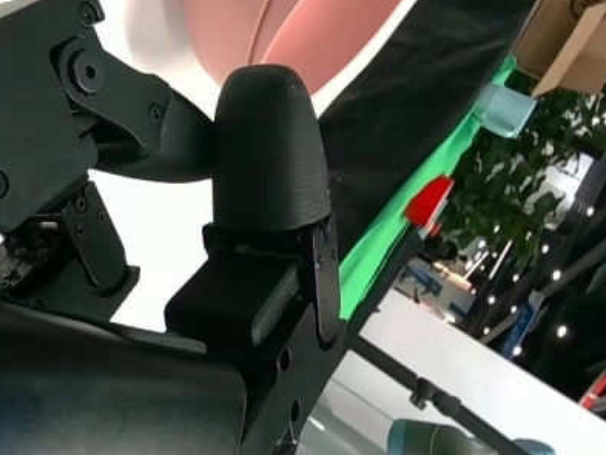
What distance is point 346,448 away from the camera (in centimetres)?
156.5

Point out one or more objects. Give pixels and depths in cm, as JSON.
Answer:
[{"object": "green strip", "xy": [420, 184], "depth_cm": 97.2}]

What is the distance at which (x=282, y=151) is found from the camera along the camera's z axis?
4.53 inches

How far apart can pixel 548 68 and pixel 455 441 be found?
1.215 m

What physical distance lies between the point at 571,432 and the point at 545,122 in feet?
7.504

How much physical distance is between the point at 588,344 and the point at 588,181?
1233 millimetres

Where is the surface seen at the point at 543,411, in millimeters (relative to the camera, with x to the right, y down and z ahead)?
(658, 505, 1707)

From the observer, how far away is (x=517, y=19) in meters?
1.058

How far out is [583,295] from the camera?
464.0cm

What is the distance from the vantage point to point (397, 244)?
1301 millimetres

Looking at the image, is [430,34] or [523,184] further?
[523,184]

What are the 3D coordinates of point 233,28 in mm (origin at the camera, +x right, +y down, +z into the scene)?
(-29, -82, 249)

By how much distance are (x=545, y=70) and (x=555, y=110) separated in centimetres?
170.7

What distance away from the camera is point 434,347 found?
177.1cm

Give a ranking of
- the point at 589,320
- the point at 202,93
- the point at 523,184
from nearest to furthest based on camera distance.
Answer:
the point at 202,93 → the point at 523,184 → the point at 589,320

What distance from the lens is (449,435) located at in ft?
4.128

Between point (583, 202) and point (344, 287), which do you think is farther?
point (583, 202)

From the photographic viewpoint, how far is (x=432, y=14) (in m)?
1.047
